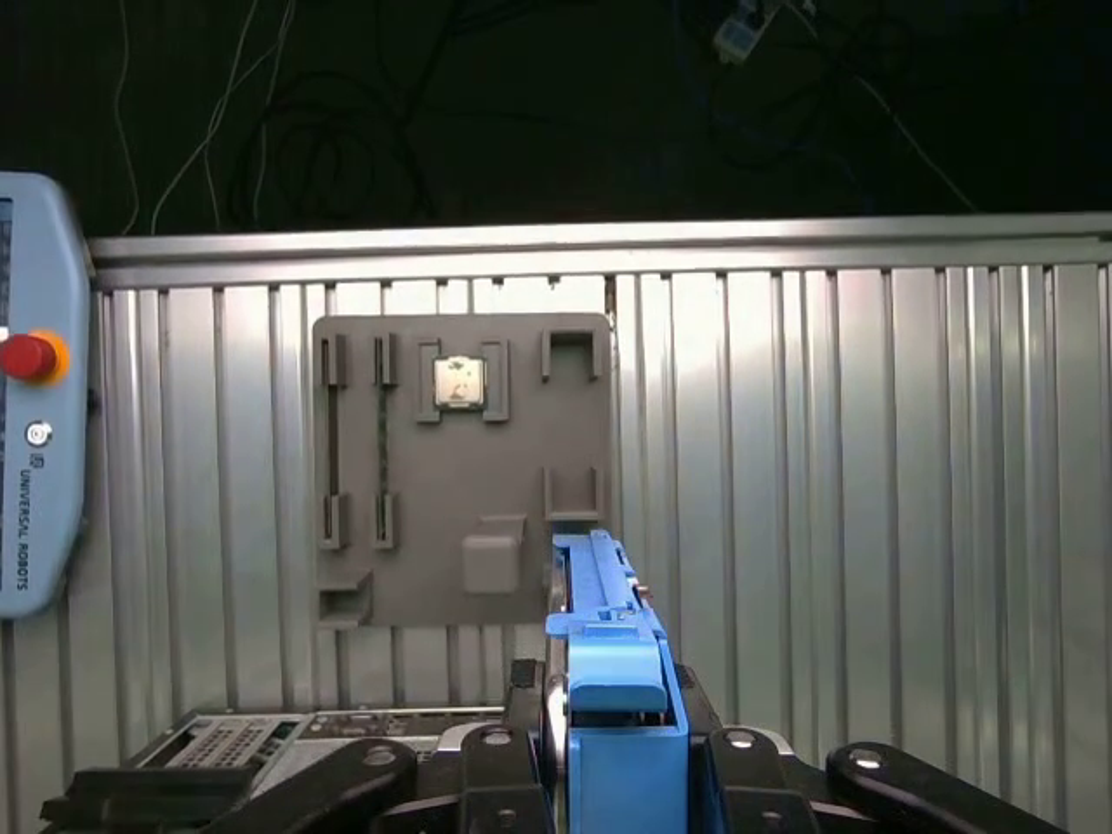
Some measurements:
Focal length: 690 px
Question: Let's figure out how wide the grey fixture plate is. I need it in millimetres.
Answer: 202 millimetres

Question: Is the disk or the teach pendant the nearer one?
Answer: the disk

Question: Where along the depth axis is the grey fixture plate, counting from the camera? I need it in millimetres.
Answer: 477 millimetres

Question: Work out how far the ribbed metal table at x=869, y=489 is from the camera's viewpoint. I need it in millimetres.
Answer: 490 millimetres

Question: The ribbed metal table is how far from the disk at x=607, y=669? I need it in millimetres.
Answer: 430 millimetres

